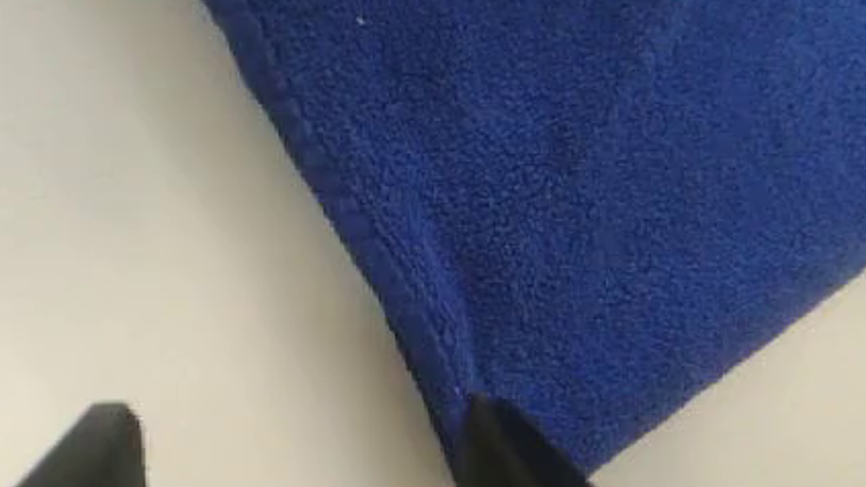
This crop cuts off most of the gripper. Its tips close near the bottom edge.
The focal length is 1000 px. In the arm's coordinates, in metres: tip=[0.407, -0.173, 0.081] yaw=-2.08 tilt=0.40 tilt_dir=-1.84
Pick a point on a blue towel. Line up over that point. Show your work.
Blue towel: at (584, 31)
Where the gripper would land: (142, 280)
Offset right in the picture ≈ 0.083 m
Offset up in the picture ≈ 0.044 m
Picture right, in the arm's axes = (cos(yaw), sin(yaw)) = (cos(-2.08), sin(-2.08)) = (-0.487, -0.873)
Picture up, in the arm's axes = (-sin(yaw), cos(yaw)) = (0.873, -0.487)
Move = offset right × picture right + offset up × picture up = 0.083 × (-0.487, -0.873) + 0.044 × (0.873, -0.487) = (-0.002, -0.094) m
Goal = tip + move = (0.407, -0.173) + (-0.002, -0.094) = (0.405, -0.267) m
Length of the move = √((-0.002)² + (-0.094)²) = 0.094 m
Already lined up (within 0.02 m)? 0.094 ≥ 0.02, so no
